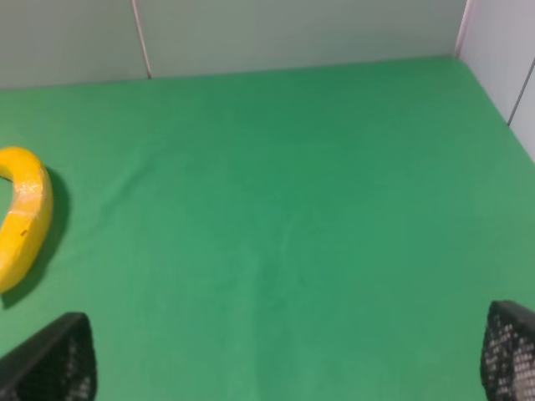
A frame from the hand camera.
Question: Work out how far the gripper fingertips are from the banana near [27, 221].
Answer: Right now, the banana near [27, 221] is 39.3 centimeters from the gripper tips.

